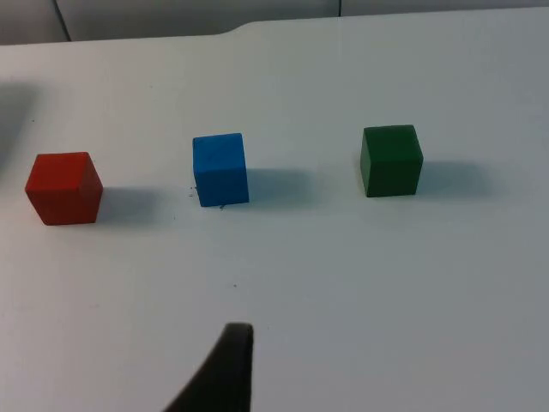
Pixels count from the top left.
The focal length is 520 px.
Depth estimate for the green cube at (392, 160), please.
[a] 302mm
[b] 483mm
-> b
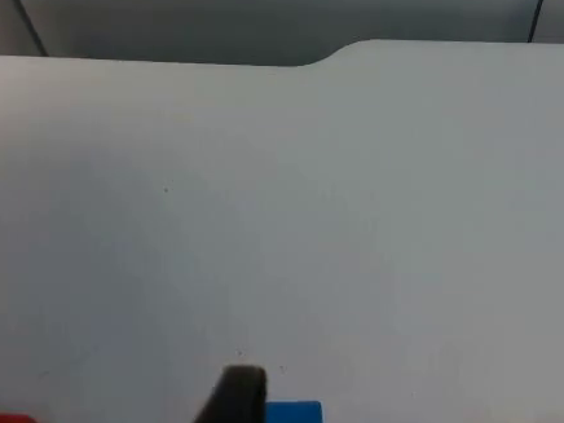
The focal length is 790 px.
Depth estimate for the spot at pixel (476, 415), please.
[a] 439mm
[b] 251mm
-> a
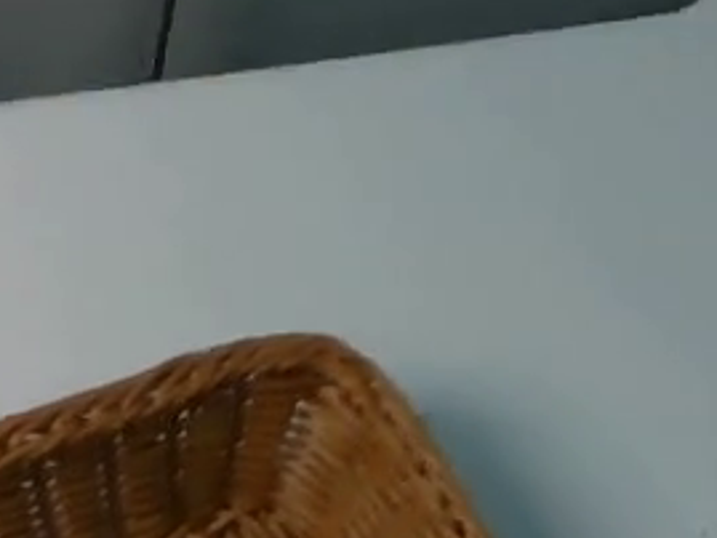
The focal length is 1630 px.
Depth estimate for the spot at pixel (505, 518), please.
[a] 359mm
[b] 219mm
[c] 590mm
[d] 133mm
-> c
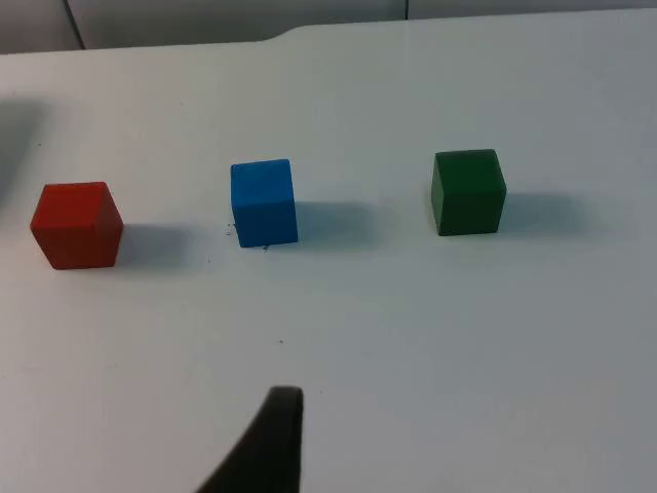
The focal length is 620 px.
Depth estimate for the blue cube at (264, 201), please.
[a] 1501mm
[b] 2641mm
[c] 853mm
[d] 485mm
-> d
